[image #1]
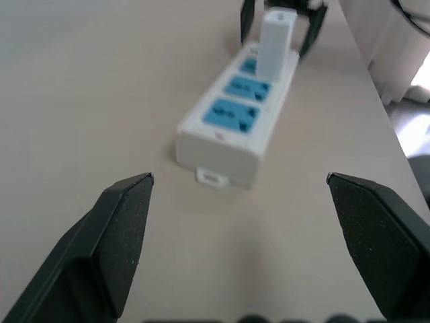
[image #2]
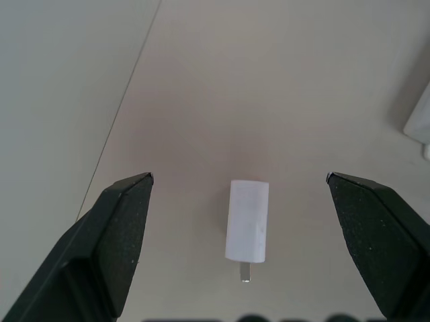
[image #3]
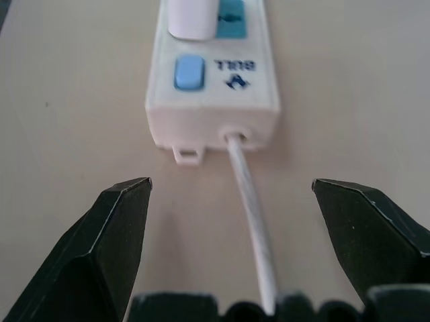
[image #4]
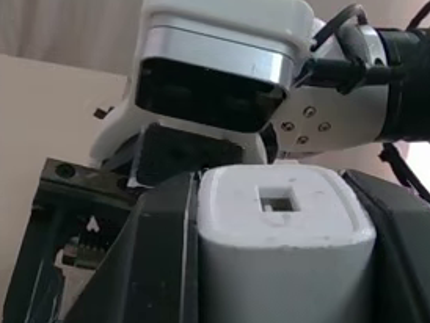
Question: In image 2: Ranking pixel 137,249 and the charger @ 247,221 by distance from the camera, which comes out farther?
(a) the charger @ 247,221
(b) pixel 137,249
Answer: a

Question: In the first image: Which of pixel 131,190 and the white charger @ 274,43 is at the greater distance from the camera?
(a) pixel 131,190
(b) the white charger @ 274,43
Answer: b

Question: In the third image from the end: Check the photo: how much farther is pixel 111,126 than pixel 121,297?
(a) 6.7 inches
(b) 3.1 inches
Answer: a

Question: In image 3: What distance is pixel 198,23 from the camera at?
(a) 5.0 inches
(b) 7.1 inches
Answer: a

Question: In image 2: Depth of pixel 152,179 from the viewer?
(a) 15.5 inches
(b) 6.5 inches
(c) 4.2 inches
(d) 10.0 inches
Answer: c

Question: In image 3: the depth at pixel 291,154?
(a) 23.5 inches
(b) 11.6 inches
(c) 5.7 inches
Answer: c

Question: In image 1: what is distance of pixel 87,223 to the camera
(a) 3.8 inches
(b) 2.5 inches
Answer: b

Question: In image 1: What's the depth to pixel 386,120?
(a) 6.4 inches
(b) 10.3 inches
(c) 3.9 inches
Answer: b

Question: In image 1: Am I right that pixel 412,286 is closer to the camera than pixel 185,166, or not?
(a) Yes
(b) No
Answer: a

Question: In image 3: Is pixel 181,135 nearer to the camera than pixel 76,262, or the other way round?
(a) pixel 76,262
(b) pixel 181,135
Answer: a

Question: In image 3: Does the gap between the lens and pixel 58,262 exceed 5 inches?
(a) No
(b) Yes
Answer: a

